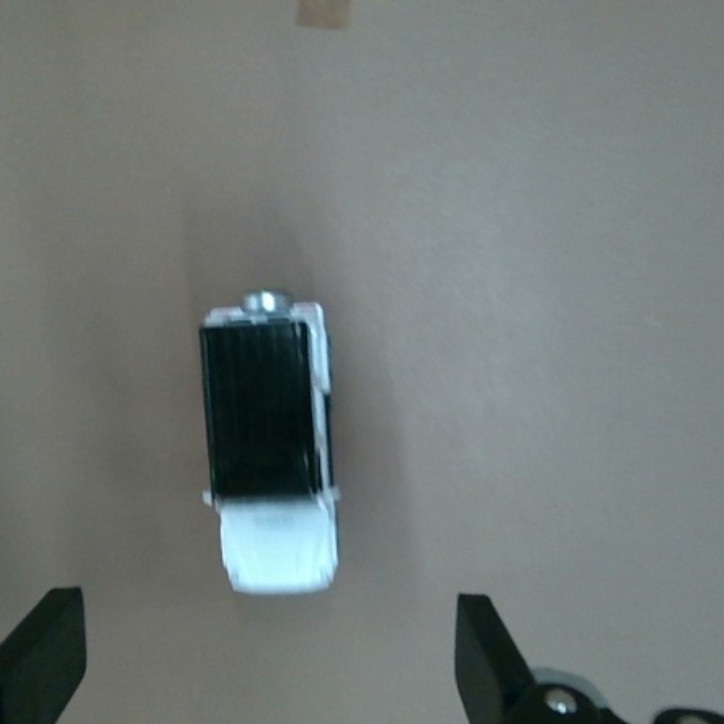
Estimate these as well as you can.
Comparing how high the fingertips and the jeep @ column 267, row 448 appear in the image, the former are lower.
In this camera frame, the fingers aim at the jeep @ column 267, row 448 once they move up.
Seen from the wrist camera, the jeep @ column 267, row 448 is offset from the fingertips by 7 mm left.
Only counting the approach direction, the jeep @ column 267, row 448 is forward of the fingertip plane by 77 mm.
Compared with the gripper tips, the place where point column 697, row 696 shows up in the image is lower.
